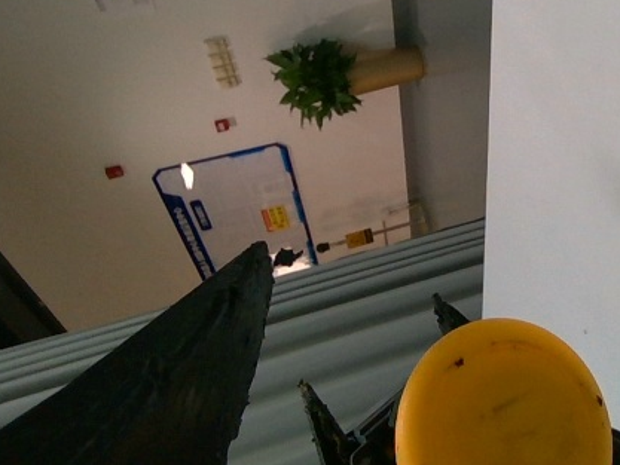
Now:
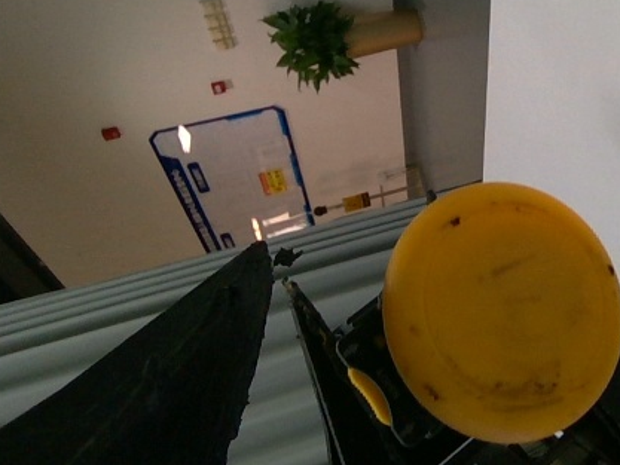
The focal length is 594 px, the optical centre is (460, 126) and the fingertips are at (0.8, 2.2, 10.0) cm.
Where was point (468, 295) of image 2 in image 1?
[471, 433]
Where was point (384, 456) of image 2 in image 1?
out of view
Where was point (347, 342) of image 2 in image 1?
[360, 456]
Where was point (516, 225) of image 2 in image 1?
[514, 362]
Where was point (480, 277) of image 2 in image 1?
[482, 415]
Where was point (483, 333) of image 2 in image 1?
out of view
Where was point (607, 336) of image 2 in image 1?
out of view
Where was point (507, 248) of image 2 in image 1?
[506, 386]
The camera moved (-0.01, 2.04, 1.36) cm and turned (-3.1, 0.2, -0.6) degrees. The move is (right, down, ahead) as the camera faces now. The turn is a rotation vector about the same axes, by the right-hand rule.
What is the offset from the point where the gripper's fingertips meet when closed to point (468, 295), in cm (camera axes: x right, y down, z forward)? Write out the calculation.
In image 1: (471, 433)
Lens distortion: small
Corrected for the turn = (471, 433) rotated by (3.1, -0.2, 0.6) degrees = (466, 393)
Disparity in y = 393 − 295 = 98 px
Pixels from centre = 393 − 126 = 267 px
Depth = (focal length × move down − pixels from centre × move ahead) ÷ disparity = (594 × 2.04 − 267 × 1.36) ÷ 98 = (1211.76 − 363.12) ÷ 98 = 848.64 ÷ 98 = 8.7 cm
Right of the camera = (x − centre x) × depth ÷ focal length = (468 − 460) × 8.7 ÷ 594 = 0.1 cm
Down from the camera = (y − centre y) × depth ÷ focal length = (295 − 126) × 8.7 ÷ 594 = 2.5 cm
From the fingertips = (right, down, depth) − fingertips = (0.1, 2.5, 8.7) − (0.8, 2.2, 10.0) = (-0.7, 0.3, -1.3) cm
Would closing now pinch that exact spot? yes
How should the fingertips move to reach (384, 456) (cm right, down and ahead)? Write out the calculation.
In image 1: out of view, so can't triangulate
Depth by eye ≈ 13.1 cm
Right of the camera = (x − centre x) × depth ÷ focal length = (384 − 460) × 13.1 ÷ 594 = -1.7 cm
Down from the camera = (y − centre y) × depth ÷ focal length = (456 − 126) × 13.1 ÷ 594 = 7.3 cm
From the fingertips = (right, down, depth) − fingertips = (-1.7, 7.3, 13.1) − (0.8, 2.2, 10.0) = (-2.5, 5.1, 3.1) cm
Would closing now pinch that exact spot? no
